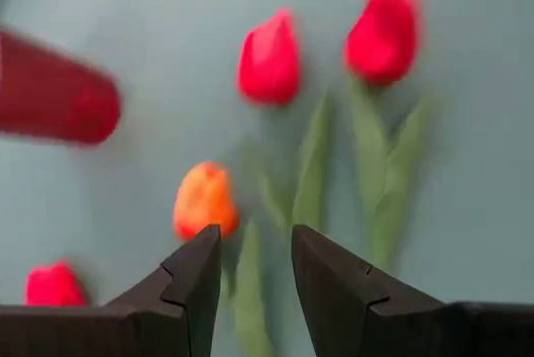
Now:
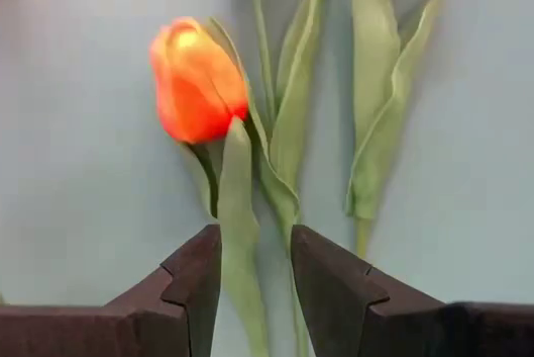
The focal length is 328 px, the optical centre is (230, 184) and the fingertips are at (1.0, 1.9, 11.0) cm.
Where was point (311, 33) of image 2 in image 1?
[318, 144]
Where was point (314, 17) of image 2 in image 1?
[319, 134]
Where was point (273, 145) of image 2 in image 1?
[291, 223]
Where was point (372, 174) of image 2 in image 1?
[381, 248]
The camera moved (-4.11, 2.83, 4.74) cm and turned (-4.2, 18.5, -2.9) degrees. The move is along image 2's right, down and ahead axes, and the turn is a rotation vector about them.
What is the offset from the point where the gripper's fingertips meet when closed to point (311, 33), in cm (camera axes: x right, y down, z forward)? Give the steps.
Match in image 1: (318, 144)
Lens distortion: small
Corrected for the turn = (318, 144) rotated by (4.2, -18.5, 2.9) degrees = (213, 123)
Shift in x = 213 − 311 = -98 px
Pixels from centre = 213 − 230 = -17 px
Depth = (focal length × move right − pixels from centre × move ahead) ÷ shift = (328 × (-4.11) − (-17) × 4.74) ÷ (-98) = (-1348.08 − (-80.58)) ÷ (-98) = -1267.5 ÷ (-98) = 12.9 cm
Right of the camera = (x − centre x) × depth ÷ focal length = (311 − 230) × 12.9 ÷ 328 = 3.2 cm
Down from the camera = (y − centre y) × depth ÷ focal length = (33 − 184) × 12.9 ÷ 328 = -5.9 cm
From the fingertips = (right, down, depth) − fingertips = (3.2, -5.9, 12.9) − (1.0, 1.9, 11.0) = (2.2, -7.8, 1.9) cm
Between the fingers? no
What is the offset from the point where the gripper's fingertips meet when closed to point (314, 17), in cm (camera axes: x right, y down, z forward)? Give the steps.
Match in image 1: (319, 134)
Lens distortion: small
Corrected for the turn = (319, 134) rotated by (4.2, -18.5, 2.9) degrees = (214, 113)
Shift in x = 214 − 314 = -100 px
Pixels from centre = 214 − 230 = -16 px
Depth = (focal length × move right − pixels from centre × move ahead) ÷ shift = (328 × (-4.11) − (-16) × 4.74) ÷ (-100) = (-1348.08 − (-75.84)) ÷ (-100) = -1272.24 ÷ (-100) = 12.7 cm
Right of the camera = (x − centre x) × depth ÷ focal length = (314 − 230) × 12.7 ÷ 328 = 3.3 cm
Down from the camera = (y − centre y) × depth ÷ focal length = (17 − 184) × 12.7 ÷ 328 = -6.5 cm
From the fingertips = (right, down, depth) − fingertips = (3.3, -6.5, 12.7) − (1.0, 1.9, 11.0) = (2.3, -8.4, 1.7) cm
Between the fingers? no
